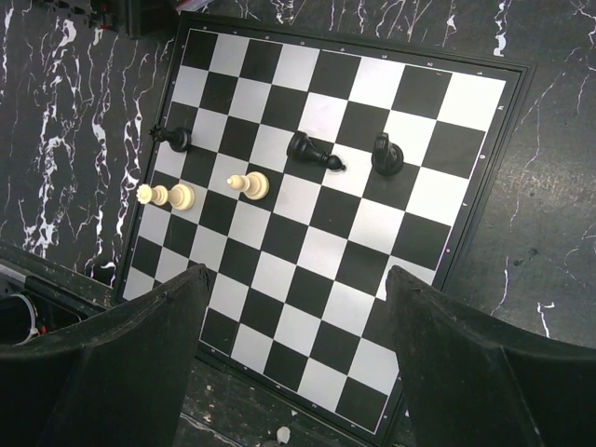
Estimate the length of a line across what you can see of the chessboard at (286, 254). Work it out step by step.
True size ≈ 30.3 cm
Opposite edges: (248, 375), (355, 42)
Size in pixels = √((355 - 248)² + (375 - 42)²) = 350 px
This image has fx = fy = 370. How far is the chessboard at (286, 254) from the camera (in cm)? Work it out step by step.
Distance from the camera = focal length · true size / size in pixels = 370 · 30.3 / 350 = 32.0 cm
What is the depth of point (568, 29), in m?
0.254
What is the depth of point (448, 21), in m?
0.284
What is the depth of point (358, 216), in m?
0.293
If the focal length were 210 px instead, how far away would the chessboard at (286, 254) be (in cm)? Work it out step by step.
Distance from the camera = focal length · true size / size in pixels = 210 · 30.3 / 350 = 18.2 cm
